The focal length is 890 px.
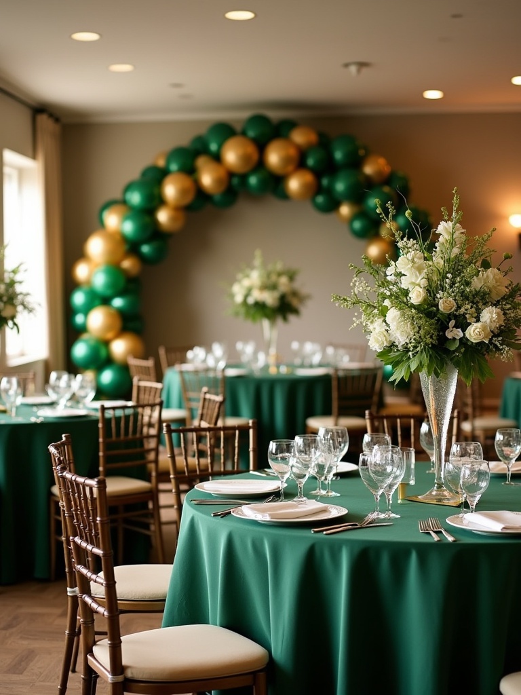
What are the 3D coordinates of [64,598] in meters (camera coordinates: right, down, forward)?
(-1.02, 1.30, 4.62)

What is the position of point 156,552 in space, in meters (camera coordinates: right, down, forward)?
(-0.62, 1.21, 5.27)

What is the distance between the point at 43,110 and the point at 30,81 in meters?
1.21

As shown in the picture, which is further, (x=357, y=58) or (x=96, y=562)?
(x=357, y=58)

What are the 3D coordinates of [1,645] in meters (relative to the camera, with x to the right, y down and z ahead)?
(-1.15, 1.33, 3.97)

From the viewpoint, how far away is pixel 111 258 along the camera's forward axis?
28.9 feet

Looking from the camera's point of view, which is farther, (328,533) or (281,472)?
(281,472)

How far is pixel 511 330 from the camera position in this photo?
2879 millimetres

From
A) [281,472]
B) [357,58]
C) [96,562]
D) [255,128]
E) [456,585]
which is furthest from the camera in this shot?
[255,128]

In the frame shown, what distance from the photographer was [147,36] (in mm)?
6617

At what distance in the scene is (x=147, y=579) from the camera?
10.1ft

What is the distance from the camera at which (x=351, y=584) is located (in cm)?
236

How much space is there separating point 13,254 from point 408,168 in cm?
427

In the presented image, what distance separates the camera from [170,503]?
6.59 m

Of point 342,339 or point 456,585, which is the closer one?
point 456,585

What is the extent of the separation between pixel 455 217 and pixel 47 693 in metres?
2.35

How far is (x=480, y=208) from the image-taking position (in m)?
9.66

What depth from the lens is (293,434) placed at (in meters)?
7.09

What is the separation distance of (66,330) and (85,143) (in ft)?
6.81

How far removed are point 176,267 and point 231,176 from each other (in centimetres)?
149

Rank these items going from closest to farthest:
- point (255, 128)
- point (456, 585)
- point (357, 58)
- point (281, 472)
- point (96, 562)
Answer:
point (456, 585) → point (281, 472) → point (96, 562) → point (357, 58) → point (255, 128)

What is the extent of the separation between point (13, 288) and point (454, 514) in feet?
13.6

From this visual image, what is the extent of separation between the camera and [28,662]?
376 centimetres
